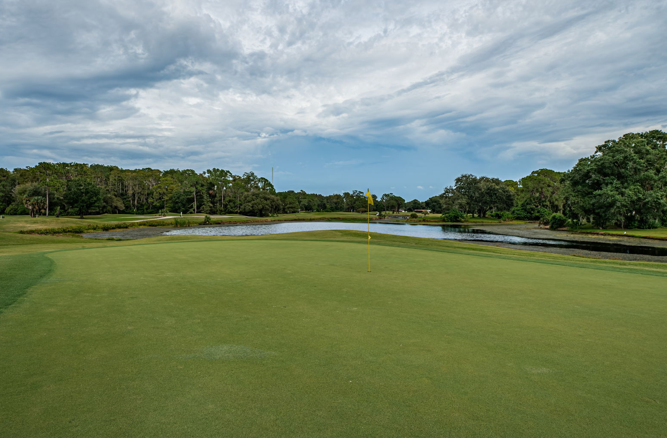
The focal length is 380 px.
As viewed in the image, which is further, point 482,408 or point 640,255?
point 640,255

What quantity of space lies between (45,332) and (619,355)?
24.1 feet

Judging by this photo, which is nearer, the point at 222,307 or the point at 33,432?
the point at 33,432

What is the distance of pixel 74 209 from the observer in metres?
62.7

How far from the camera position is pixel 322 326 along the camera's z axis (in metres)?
5.55

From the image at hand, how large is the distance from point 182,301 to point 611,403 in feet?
20.3

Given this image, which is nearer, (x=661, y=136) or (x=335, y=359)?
(x=335, y=359)

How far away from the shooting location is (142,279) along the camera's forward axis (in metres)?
8.55

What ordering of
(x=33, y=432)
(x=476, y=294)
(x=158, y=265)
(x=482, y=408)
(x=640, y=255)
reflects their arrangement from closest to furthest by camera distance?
1. (x=33, y=432)
2. (x=482, y=408)
3. (x=476, y=294)
4. (x=158, y=265)
5. (x=640, y=255)

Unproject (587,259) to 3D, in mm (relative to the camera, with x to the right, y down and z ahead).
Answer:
(10434, 1730, 16545)

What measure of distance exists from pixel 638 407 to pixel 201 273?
8629mm

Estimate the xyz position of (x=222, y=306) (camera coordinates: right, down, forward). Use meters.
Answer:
(-1.99, 1.56, 6.48)

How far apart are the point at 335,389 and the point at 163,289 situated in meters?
5.36

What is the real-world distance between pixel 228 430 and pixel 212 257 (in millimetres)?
10701

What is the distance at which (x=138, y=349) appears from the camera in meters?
4.37

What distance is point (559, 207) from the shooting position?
6844 cm

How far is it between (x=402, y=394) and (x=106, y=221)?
59852 millimetres

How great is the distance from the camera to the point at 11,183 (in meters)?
73.6

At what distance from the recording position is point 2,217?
140 ft

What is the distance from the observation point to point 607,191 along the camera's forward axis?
3942 cm

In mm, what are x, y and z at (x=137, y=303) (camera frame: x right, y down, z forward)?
(-3540, 1529, 6453)

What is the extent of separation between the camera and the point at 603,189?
131 feet

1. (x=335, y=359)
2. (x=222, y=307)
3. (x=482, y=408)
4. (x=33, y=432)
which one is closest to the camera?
(x=33, y=432)
